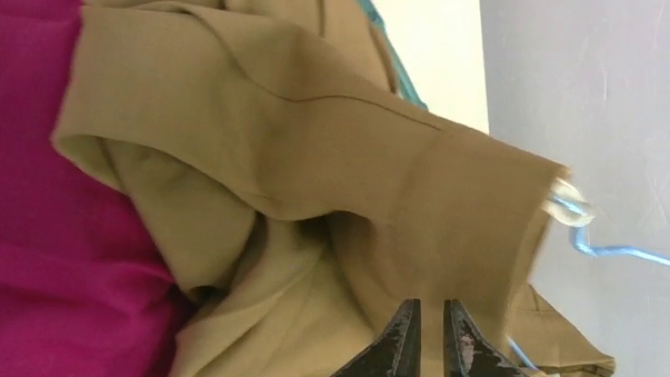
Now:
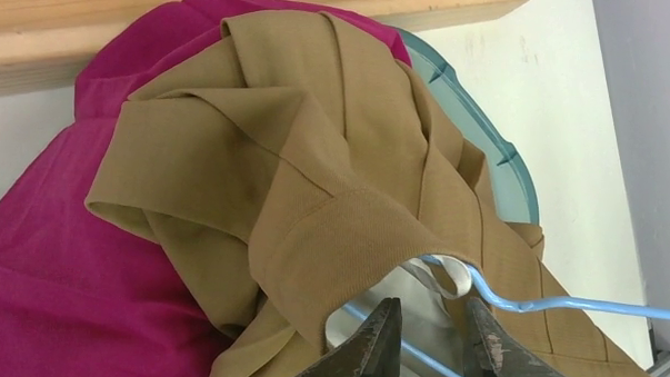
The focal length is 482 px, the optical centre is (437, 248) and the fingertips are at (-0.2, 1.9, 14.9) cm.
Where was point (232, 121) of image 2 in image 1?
[229, 50]
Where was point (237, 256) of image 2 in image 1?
[224, 209]
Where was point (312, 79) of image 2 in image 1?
[292, 12]
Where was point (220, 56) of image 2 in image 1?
out of view
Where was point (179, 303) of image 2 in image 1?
[146, 262]
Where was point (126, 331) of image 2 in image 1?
[76, 298]
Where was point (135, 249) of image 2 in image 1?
[90, 197]
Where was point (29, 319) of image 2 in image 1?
out of view
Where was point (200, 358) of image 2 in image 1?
[158, 326]
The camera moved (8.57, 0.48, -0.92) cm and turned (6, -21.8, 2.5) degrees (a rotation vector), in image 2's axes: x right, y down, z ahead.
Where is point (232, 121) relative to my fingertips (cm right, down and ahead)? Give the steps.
In image 1: (229, 50)
Lens distortion: small
With the camera's turn undone = (229, 50) rotated by (-6, 21.8, -2.5) degrees = (421, 125)
Shift in x = 421 - 232 = 189 px
Pixels from centre = 421 - 437 = -16 px
Depth = (focal length * move right - pixels from centre * move ahead) / shift = (482 * 8.57 - (-16) * (-0.92)) / 189 = (4130.74 - 14.72) / 189 = 4116.02 / 189 = 21.8 cm
Right of the camera = (x - centre x) * depth / focal length = (232 - 437) * 21.8 / 482 = -9.3 cm
Down from the camera = (y - centre y) * depth / focal length = (121 - 248) * 21.8 / 482 = -5.7 cm
Offset = (right, down, depth) - fingertips = (-9.3, -5.7, 21.8) - (-0.2, 1.9, 14.9) = (-9.1, -7.6, 6.9) cm
Between the fingers? no
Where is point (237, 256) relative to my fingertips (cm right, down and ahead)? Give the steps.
In image 1: (224, 209)
Lens distortion: small
With the camera's turn undone = (224, 209) rotated by (-6, 21.8, -2.5) degrees = (420, 266)
Shift in x = 420 - 237 = 183 px
Pixels from centre = 420 - 437 = -17 px
Depth = (focal length * move right - pixels from centre * move ahead) / shift = (482 * 8.57 - (-17) * (-0.92)) / 183 = (4130.74 - 15.64) / 183 = 4115.1 / 183 = 22.5 cm
Right of the camera = (x - centre x) * depth / focal length = (237 - 437) * 22.5 / 482 = -9.3 cm
Down from the camera = (y - centre y) * depth / focal length = (256 - 248) * 22.5 / 482 = 0.4 cm
Offset = (right, down, depth) - fingertips = (-9.3, 0.4, 22.5) - (-0.2, 1.9, 14.9) = (-9.1, -1.5, 7.6) cm
Between the fingers? no
